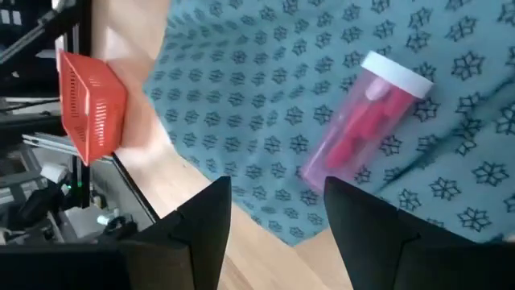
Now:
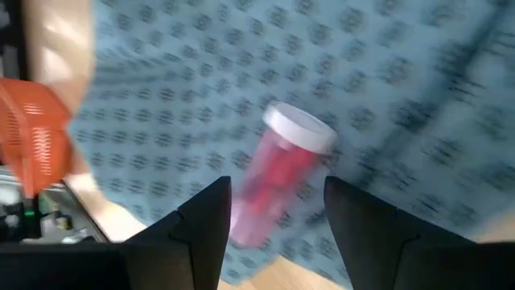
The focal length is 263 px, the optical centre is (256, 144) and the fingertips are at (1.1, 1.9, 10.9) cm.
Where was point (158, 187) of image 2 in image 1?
[231, 143]
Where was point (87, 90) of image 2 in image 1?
[160, 55]
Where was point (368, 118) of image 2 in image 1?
[478, 64]
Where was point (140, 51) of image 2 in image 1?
[217, 14]
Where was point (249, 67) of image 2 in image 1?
[329, 27]
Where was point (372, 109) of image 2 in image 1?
[485, 53]
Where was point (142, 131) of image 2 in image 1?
[215, 91]
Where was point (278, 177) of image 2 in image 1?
[365, 127]
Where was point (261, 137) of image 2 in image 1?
[346, 91]
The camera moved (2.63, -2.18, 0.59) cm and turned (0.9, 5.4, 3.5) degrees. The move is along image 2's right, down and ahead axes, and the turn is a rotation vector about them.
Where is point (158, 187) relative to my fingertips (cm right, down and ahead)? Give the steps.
In image 1: (231, 143)
Lens distortion: small
With the camera's turn undone = (231, 143) rotated by (-0.9, -5.4, -3.5) degrees = (206, 149)
Parallax in x = 206 - 158 = 48 px
Pixels from centre = 206 - 256 = -50 px
Depth = (focal length * move right - pixels from centre * move ahead) / parallax = (263 * 2.63 - (-50) * 0.59) / 48 = (691.69 - (-29.5)) / 48 = 721.19 / 48 = 15.0 cm
Right of the camera = (x - centre x) * depth / focal length = (158 - 256) * 15.0 / 263 = -5.6 cm
Down from the camera = (y - centre y) * depth / focal length = (187 - 144) * 15.0 / 263 = 2.5 cm
Offset = (right, down, depth) - fingertips = (-5.6, 2.5, 15.0) - (1.1, 1.9, 10.9) = (-6.7, 0.6, 4.1) cm
Is that point where the fingertips would close? no
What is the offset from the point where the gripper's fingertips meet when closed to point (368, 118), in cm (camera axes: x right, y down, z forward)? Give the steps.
In image 1: (478, 64)
Lens distortion: small
With the camera's turn undone = (478, 64) rotated by (-0.9, -5.4, -3.5) degrees = (433, 62)
Parallax in x = 433 - 368 = 65 px
Pixels from centre = 433 - 256 = 177 px
Depth = (focal length * move right - pixels from centre * move ahead) / parallax = (263 * 2.63 - 177 * 0.59) / 65 = (691.69 - 104.43) / 65 = 587.26 / 65 = 9.0 cm
Right of the camera = (x - centre x) * depth / focal length = (368 - 256) * 9.0 / 263 = 3.8 cm
Down from the camera = (y - centre y) * depth / focal length = (118 - 144) * 9.0 / 263 = -0.9 cm
Offset = (right, down, depth) - fingertips = (3.8, -0.9, 9.0) - (1.1, 1.9, 10.9) = (2.7, -2.8, -1.9) cm
Is that point where the fingertips would close? no
